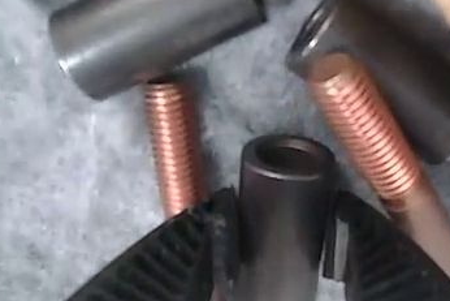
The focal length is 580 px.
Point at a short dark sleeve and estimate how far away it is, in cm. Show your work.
Location: (281, 224)
Edges: (240, 223), (324, 232)
Size in pixels = sqrt((324 - 240)^2 + (232 - 223)^2) = 84 px
True size ≈ 1.6 cm
Distance from the camera = focal length * true size / size in pixels = 580 * 1.6 / 84 = 11.0 cm
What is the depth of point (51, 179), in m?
0.124
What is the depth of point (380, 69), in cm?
10.2
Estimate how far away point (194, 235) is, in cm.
11.0
